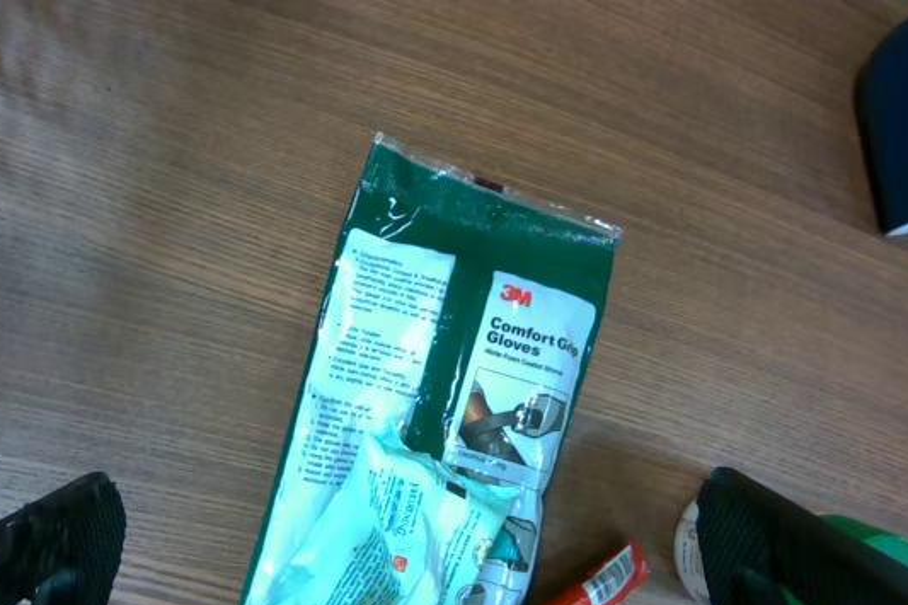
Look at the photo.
1. Question for the scene: gripper goes 10 centimetres ahead in its facing direction — is the green glove packet at pixel (445, 425) still beyond it? Reply YES or NO.
YES.
2. to reach the green glove packet at pixel (445, 425) do the jaws go right? Reply YES or NO.
YES.
